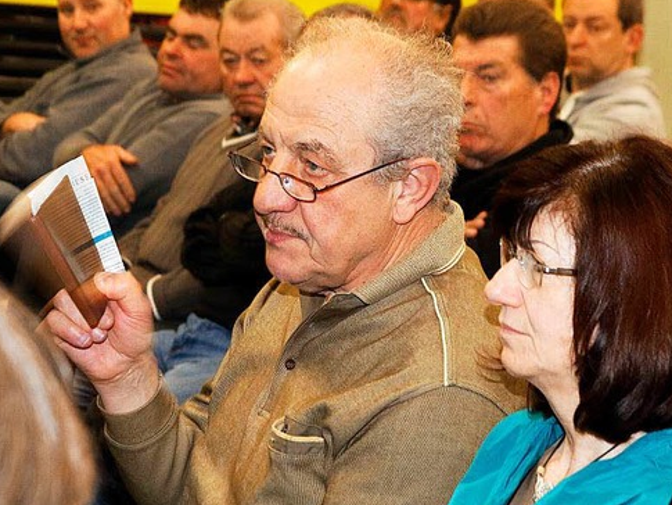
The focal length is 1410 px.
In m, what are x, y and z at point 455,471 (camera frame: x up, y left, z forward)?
(-0.35, -0.19, 2.27)

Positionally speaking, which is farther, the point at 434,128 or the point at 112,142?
the point at 112,142

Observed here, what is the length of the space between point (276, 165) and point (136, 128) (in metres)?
3.14

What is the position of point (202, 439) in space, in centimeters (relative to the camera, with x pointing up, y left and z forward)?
(-36, 26, 271)

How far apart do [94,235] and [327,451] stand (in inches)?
20.7

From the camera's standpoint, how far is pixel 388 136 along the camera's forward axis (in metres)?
2.47

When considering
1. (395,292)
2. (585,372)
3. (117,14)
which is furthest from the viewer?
(117,14)

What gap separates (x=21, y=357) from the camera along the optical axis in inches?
44.3

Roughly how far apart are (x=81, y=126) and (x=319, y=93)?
385 cm

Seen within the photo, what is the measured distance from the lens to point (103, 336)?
100 inches

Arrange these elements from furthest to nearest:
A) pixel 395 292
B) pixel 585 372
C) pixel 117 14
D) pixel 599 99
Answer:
pixel 117 14, pixel 599 99, pixel 395 292, pixel 585 372

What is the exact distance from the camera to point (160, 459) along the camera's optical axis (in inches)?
103

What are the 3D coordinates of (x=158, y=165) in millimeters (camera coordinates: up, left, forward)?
(318, 651, 5180)

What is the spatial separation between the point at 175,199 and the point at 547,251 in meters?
2.72

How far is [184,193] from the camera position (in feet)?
15.1

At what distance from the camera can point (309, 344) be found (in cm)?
249

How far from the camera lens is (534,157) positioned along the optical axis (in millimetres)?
2166

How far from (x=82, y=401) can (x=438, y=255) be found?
1414mm

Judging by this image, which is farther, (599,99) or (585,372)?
(599,99)

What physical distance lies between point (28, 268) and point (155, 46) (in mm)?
5090

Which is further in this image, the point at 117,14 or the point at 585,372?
the point at 117,14

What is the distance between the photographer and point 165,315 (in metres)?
4.24

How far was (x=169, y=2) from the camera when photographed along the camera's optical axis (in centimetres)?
866
